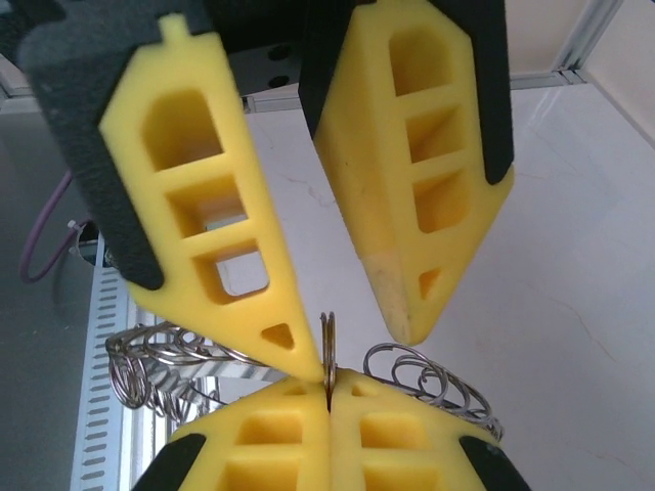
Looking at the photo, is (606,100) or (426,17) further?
(606,100)

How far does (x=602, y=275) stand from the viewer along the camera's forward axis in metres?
0.498

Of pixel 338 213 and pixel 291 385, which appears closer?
pixel 291 385

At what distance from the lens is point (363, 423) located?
70mm

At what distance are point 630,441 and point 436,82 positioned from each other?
0.477 meters

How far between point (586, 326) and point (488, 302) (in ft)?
0.372

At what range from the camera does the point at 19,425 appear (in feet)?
1.199

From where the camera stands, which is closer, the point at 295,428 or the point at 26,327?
the point at 295,428

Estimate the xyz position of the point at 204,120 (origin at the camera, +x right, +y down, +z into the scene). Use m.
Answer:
(-0.020, -0.020, 0.065)

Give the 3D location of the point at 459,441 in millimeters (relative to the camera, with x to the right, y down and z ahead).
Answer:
(21, 30, 62)

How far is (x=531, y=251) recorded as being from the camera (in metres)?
0.513

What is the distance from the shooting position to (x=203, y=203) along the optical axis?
0.225 feet

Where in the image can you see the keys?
[165, 358]

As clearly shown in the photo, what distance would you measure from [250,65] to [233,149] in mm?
52

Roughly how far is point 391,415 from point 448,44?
0.065 m

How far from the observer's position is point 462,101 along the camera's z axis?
7.0 cm

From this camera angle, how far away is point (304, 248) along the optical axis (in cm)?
49.3

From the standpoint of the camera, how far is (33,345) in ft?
1.333
